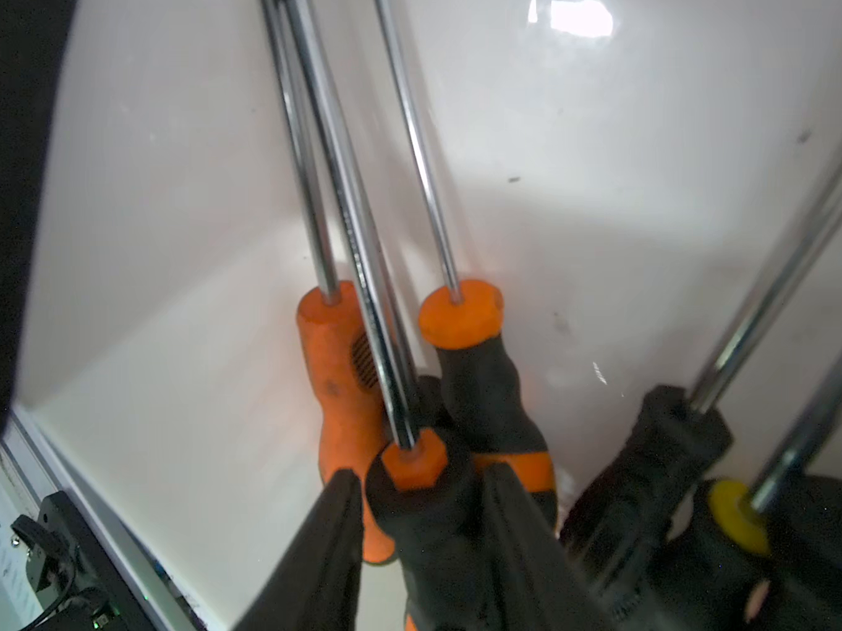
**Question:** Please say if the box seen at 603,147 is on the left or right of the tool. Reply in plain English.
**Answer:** Hmm, right.

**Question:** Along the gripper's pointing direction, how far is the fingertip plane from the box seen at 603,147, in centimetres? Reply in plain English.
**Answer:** The box seen at 603,147: 1.0 centimetres.

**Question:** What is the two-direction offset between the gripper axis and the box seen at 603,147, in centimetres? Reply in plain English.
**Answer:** Move 3.1 centimetres to the right and 7.1 centimetres up.

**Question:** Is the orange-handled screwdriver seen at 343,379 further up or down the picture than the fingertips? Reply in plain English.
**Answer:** The orange-handled screwdriver seen at 343,379 is further up in the picture.

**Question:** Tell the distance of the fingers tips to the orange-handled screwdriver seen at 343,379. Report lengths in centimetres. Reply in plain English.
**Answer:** Looks like 3.0 centimetres.

